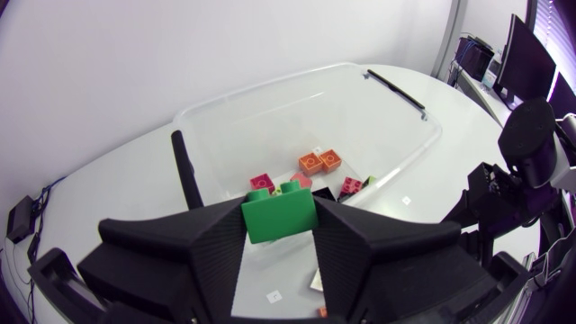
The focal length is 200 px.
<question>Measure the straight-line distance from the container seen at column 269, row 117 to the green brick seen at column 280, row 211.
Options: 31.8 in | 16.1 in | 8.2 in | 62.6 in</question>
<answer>8.2 in</answer>
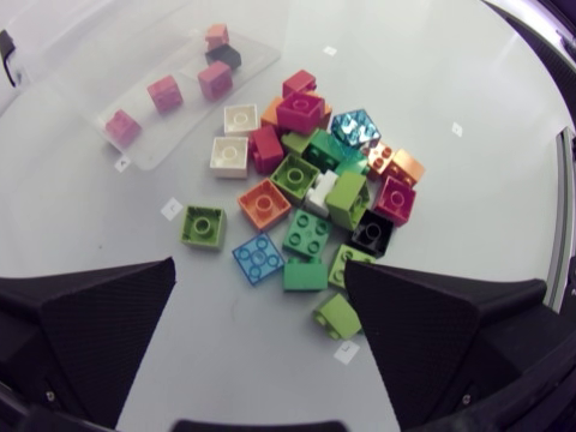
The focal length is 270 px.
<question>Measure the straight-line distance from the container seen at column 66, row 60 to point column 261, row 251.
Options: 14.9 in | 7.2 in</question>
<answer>7.2 in</answer>
